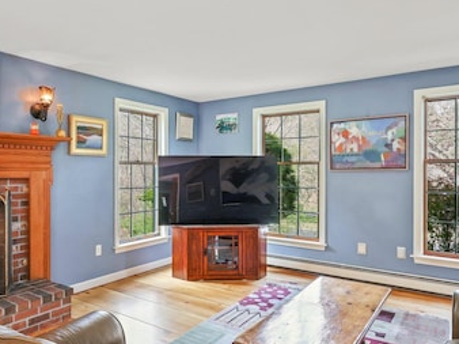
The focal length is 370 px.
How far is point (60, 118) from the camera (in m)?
3.629
